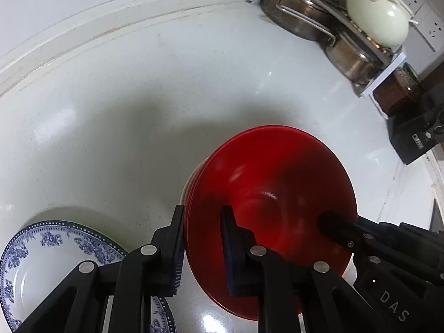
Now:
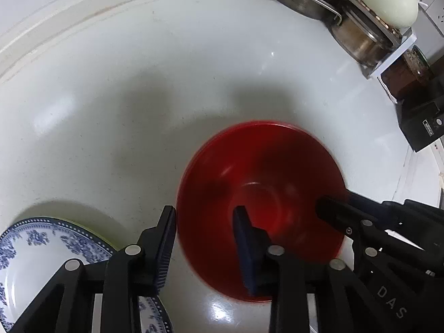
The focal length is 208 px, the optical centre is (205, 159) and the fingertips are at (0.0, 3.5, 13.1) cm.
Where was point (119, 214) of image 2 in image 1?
[128, 221]
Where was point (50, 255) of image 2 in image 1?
[63, 255]
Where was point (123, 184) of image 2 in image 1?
[131, 194]
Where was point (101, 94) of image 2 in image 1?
[111, 111]
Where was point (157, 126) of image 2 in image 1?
[162, 142]
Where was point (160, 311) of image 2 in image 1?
[163, 306]
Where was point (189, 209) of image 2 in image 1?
[196, 215]
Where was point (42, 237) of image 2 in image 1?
[55, 238]
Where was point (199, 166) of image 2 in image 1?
[208, 171]
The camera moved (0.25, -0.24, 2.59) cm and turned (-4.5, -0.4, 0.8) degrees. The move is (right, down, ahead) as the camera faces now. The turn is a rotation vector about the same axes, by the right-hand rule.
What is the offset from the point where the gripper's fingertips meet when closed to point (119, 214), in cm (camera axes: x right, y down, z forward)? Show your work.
Same point in image 1: (128, 221)
Lens distortion: large, but it mostly cancels out here
With the camera's turn undone = (128, 221) rotated by (4.5, 0.4, -0.8) degrees = (132, 204)
Disparity in x = 132 − 119 = 13 px
Pixels from centre = 132 − 205 = -73 px
Depth = (focal length × move right − pixels from centre × move ahead) ÷ disparity = (208 × 0.25 − (-73) × 2.59) ÷ 13 = (52 − (-189.07)) ÷ 13 = 241.07 ÷ 13 = 18.5 cm
Right of the camera ≈ -8.3 cm
Down from the camera ≈ 5.4 cm
Offset = (right, down, depth) − fingertips = (-8.3, 5.4, 18.5) − (0.0, 3.5, 13.1) = (-8.3, 1.9, 5.4) cm
If I closed now, would that point be between the fingertips? no
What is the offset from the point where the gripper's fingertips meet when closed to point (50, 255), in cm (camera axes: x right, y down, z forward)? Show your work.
Same point in image 1: (63, 255)
Lens distortion: too large to triangulate
Depth ≈ 13.7 cm
Right of the camera ≈ -14.3 cm
Down from the camera ≈ 8.9 cm
Offset = (right, down, depth) − fingertips = (-14.3, 8.9, 13.7) − (0.0, 3.5, 13.1) = (-14.3, 5.4, 0.6) cm
If I closed now, would that point be between the fingertips? no
